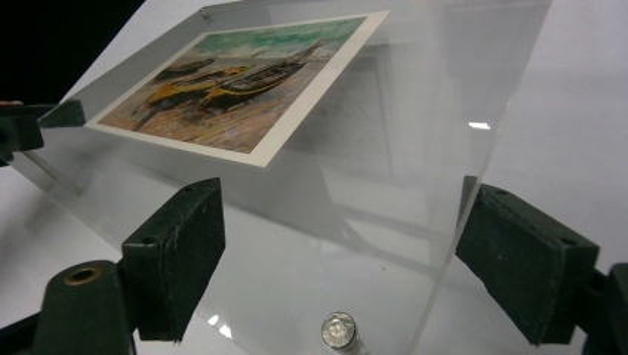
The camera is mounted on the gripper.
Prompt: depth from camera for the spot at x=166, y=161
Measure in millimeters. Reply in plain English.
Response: The spot at x=166, y=161 is at a depth of 258 mm.

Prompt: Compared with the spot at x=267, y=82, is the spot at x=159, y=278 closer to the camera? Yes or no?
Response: yes

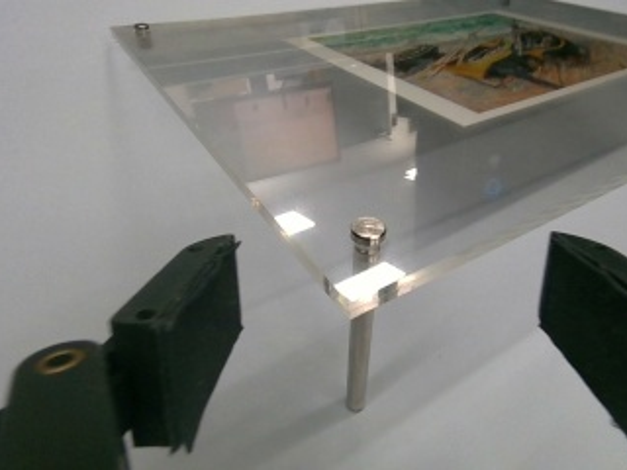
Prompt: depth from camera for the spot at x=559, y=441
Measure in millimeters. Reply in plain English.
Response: The spot at x=559, y=441 is at a depth of 129 mm.

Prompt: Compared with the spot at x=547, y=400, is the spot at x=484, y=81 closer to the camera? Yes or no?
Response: no

